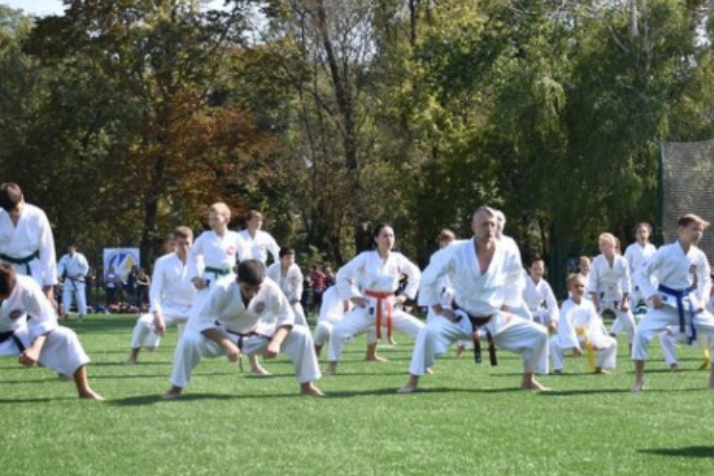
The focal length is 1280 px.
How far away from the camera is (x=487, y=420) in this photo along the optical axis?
9.21 meters

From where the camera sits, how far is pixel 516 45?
36238 millimetres

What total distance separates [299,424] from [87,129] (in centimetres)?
3440

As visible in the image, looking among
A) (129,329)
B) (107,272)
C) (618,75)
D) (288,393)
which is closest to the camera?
(288,393)

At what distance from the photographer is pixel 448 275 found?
12.0m

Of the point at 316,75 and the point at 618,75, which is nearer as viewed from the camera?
the point at 618,75

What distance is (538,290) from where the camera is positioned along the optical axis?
58.3ft

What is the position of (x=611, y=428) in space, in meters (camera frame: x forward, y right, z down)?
(8.81, 1.76, 1.32)

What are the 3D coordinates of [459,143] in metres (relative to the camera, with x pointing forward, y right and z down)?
(43.45, 3.49, -3.23)

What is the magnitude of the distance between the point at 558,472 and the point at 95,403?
4963 millimetres

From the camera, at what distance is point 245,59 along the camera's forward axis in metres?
40.2

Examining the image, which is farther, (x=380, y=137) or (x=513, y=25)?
(x=380, y=137)

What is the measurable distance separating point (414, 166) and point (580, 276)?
2733cm

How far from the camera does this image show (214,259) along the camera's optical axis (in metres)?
15.9

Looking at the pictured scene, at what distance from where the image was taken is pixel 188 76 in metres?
39.6

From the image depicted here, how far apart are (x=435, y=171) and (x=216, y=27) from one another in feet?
30.9

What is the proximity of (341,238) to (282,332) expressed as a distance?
3366cm

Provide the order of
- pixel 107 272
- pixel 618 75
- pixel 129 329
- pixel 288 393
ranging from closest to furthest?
1. pixel 288 393
2. pixel 129 329
3. pixel 618 75
4. pixel 107 272

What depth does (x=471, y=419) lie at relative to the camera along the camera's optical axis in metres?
9.31

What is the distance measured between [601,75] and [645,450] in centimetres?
2709

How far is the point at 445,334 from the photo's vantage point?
1178 centimetres

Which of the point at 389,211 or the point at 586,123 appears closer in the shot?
the point at 586,123

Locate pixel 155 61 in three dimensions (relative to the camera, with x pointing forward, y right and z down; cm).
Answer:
(3902, -612, -537)
